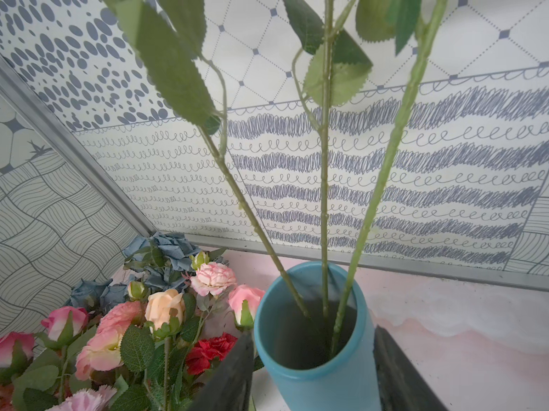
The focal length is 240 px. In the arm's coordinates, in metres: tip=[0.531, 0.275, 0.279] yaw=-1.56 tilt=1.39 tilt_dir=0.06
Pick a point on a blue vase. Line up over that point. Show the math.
Blue vase: pixel (329, 394)
Going straight down, the gripper lands at: (333, 392)
Error right in the image: about -0.004 m
Error up in the image: about 0.002 m
Image right, in the arm's axes = (cos(yaw), sin(yaw)) = (cos(-1.56), sin(-1.56)) = (0.011, -1.000)
Image up, in the arm's axes = (-sin(yaw), cos(yaw)) = (1.000, 0.011)
Move = error right * image right + error up * image up = -0.004 * (0.011, -1.000) + 0.002 * (1.000, 0.011) = (0.002, 0.004) m
New position = tip + move = (0.531, 0.275) + (0.002, 0.004) = (0.533, 0.279) m
Distance to move = sqrt(0.002^2 + 0.004^2) = 0.004 m
Lined up to begin with (within 0.02 m)? 0.004 < 0.02, so yes
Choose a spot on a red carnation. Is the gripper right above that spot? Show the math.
Red carnation: pixel (211, 348)
Going straight down, the gripper lands at: (333, 392)
Error right in the image: about -0.172 m
Error up in the image: about 0.092 m
Image right, in the arm's axes = (cos(yaw), sin(yaw)) = (cos(-1.56), sin(-1.56)) = (0.011, -1.000)
Image up, in the arm's axes = (-sin(yaw), cos(yaw)) = (1.000, 0.011)
Move = error right * image right + error up * image up = -0.172 * (0.011, -1.000) + 0.092 * (1.000, 0.011) = (0.090, 0.173) m
New position = tip + move = (0.531, 0.275) + (0.090, 0.173) = (0.621, 0.448) m
Distance to move = sqrt(0.090^2 + 0.173^2) = 0.195 m
Lined up (within 0.02 m)? 0.195 >= 0.02, so no
